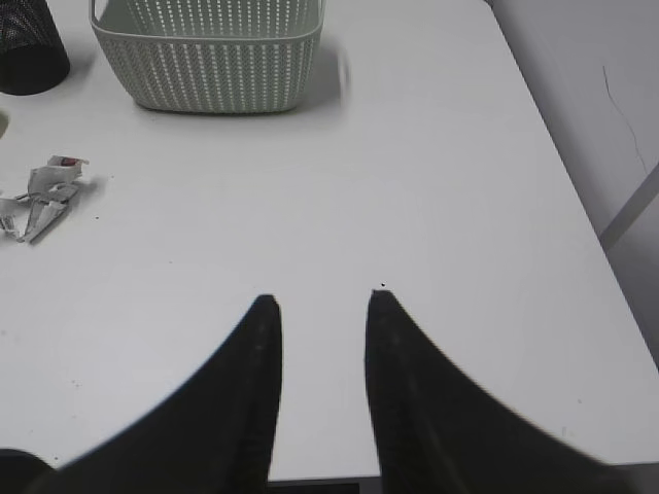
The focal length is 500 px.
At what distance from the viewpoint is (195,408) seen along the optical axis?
0.074 meters

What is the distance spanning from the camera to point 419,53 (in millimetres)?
578

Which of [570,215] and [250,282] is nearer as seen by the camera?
[250,282]

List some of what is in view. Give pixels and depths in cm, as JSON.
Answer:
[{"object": "pen holder", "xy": [29, 46], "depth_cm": 48.3}, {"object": "basket", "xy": [211, 58], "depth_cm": 43.8}, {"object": "waste paper", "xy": [40, 196], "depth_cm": 40.7}]

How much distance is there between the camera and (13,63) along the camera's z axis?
48.5cm

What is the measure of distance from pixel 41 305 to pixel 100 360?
6.7 centimetres

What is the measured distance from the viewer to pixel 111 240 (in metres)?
0.402

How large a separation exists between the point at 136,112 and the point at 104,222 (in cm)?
13.8

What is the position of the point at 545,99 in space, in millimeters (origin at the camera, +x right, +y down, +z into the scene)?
(235, -142, 559)

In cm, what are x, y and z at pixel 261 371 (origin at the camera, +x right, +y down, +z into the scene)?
(-1.2, 2.5, 8.8)

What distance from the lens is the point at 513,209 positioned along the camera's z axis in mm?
438

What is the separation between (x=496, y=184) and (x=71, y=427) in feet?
1.236

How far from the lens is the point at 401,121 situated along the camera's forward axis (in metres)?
0.504

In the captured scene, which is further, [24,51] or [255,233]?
[24,51]

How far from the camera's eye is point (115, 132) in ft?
1.574

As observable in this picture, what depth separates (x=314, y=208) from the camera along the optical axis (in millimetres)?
430

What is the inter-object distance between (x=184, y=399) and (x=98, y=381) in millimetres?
298

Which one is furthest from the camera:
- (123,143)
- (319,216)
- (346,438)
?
(123,143)
